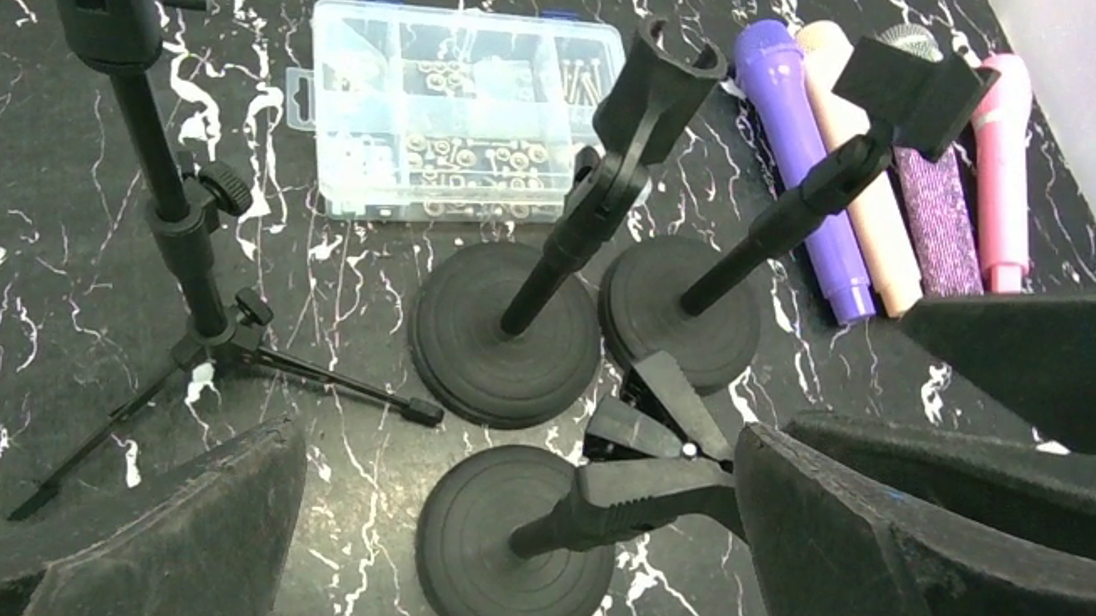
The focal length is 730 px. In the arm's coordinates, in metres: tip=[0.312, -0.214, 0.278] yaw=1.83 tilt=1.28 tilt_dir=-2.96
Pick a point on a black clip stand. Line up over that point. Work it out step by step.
Black clip stand: at (504, 334)
Going straight down, the gripper lands at: (392, 564)
Offset right in the picture ≈ 0.053 m
Offset up in the picture ≈ 0.128 m
Picture right, in the arm's axes = (cos(yaw), sin(yaw)) = (cos(1.83), sin(1.83)) = (-0.256, 0.967)
Picture up, in the arm's axes = (-sin(yaw), cos(yaw)) = (-0.967, -0.256)
Move = offset right * picture right + offset up * picture up = 0.053 * (-0.256, 0.967) + 0.128 * (-0.967, -0.256) = (-0.137, 0.018) m
Goal = tip + move = (0.312, -0.214) + (-0.137, 0.018) = (0.175, -0.196) m
Distance to move = sqrt((-0.137)^2 + 0.018^2) = 0.138 m
Lined up to begin with (within 0.02 m)? 0.138 >= 0.02, so no
